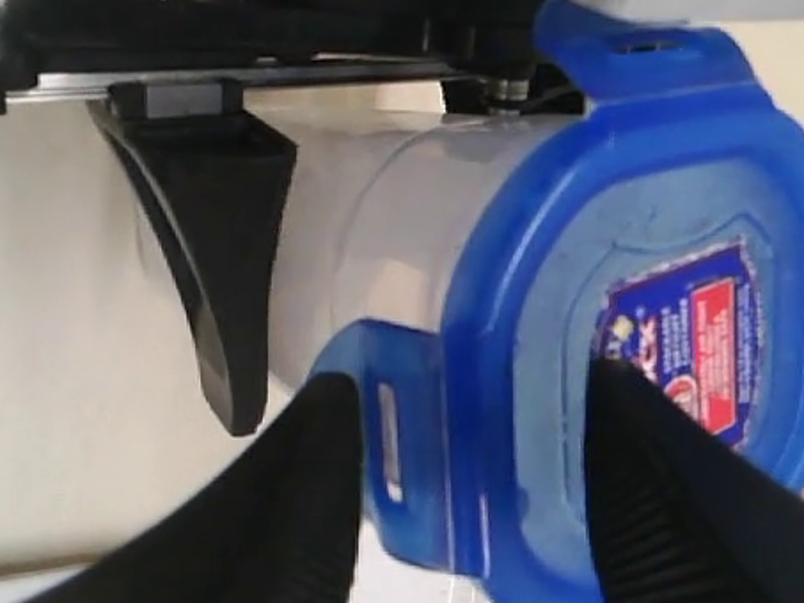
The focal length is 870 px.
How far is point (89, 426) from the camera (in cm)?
23.9
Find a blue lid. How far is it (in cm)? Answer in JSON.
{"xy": [568, 277], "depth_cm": 11.7}
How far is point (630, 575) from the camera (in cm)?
9.3
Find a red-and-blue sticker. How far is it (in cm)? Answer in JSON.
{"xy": [714, 323], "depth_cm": 13.9}
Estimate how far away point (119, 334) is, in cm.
23.9
